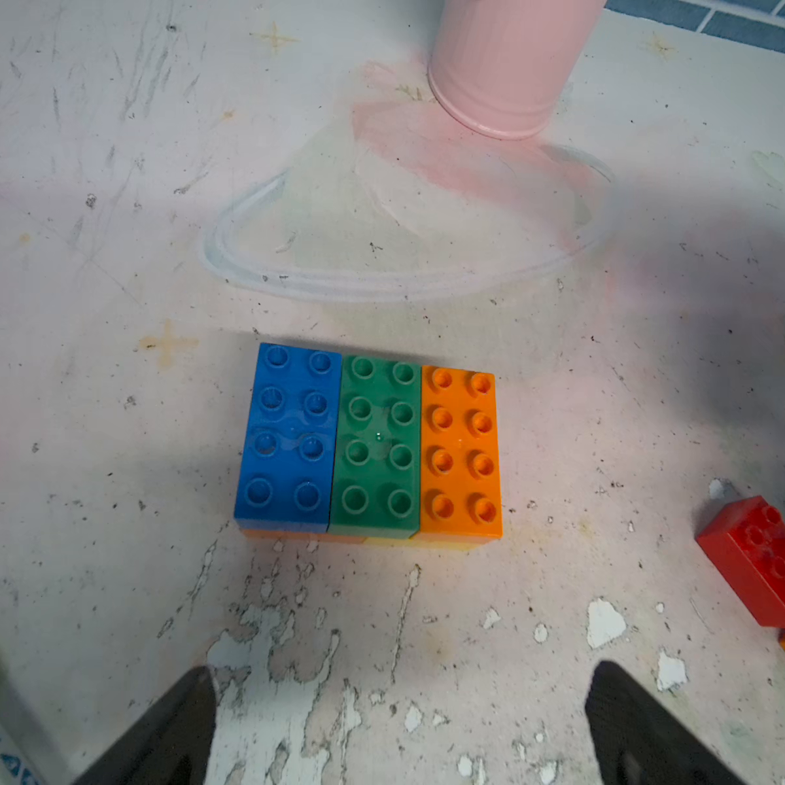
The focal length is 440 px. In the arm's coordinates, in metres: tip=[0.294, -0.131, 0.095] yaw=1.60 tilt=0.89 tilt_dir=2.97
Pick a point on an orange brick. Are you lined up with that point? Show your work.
Orange brick: at (461, 451)
Where the gripper would land if it went straight down: (350, 644)
Gap right in the image: about 0.035 m
Gap up in the image: about 0.065 m
Image right, in the arm's axes = (cos(yaw), sin(yaw)) = (cos(1.60), sin(1.60)) = (-0.029, 1.000)
Image up, in the arm's axes = (-sin(yaw), cos(yaw)) = (-1.000, -0.029)
Move = gap right * image right + gap up * image up = 0.035 * (-0.029, 1.000) + 0.065 * (-1.000, -0.029) = (-0.066, 0.033) m
Goal = tip + move = (0.294, -0.131) + (-0.066, 0.033) = (0.228, -0.098) m
Length of the move = sqrt((-0.066)^2 + 0.033^2) = 0.074 m
Lined up (within 0.02 m)? 0.074 >= 0.02, so no
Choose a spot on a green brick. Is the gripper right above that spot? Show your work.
Green brick: at (377, 441)
Where the gripper would land if it went straight down: (350, 644)
Gap right in the image: about 0.002 m
Gap up in the image: about 0.067 m
Image right, in the arm's axes = (cos(yaw), sin(yaw)) = (cos(1.60), sin(1.60)) = (-0.029, 1.000)
Image up, in the arm's axes = (-sin(yaw), cos(yaw)) = (-1.000, -0.029)
Move = gap right * image right + gap up * image up = 0.002 * (-0.029, 1.000) + 0.067 * (-1.000, -0.029) = (-0.067, 0.000) m
Goal = tip + move = (0.294, -0.131) + (-0.067, 0.000) = (0.227, -0.131) m
Length of the move = sqrt((-0.067)^2 + 0.000^2) = 0.067 m
Lined up (within 0.02 m)? 0.067 >= 0.02, so no
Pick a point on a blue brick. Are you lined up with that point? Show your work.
Blue brick: at (287, 436)
Where the gripper would land if it went straight down: (350, 644)
Gap right in the image: about -0.030 m
Gap up in the image: about 0.067 m
Image right, in the arm's axes = (cos(yaw), sin(yaw)) = (cos(1.60), sin(1.60)) = (-0.029, 1.000)
Image up, in the arm's axes = (-sin(yaw), cos(yaw)) = (-1.000, -0.029)
Move = gap right * image right + gap up * image up = -0.030 * (-0.029, 1.000) + 0.067 * (-1.000, -0.029) = (-0.066, -0.032) m
Goal = tip + move = (0.294, -0.131) + (-0.066, -0.032) = (0.228, -0.163) m
Length of the move = sqrt((-0.066)^2 + (-0.032)^2) = 0.073 m
Lined up (within 0.02 m)? 0.073 >= 0.02, so no
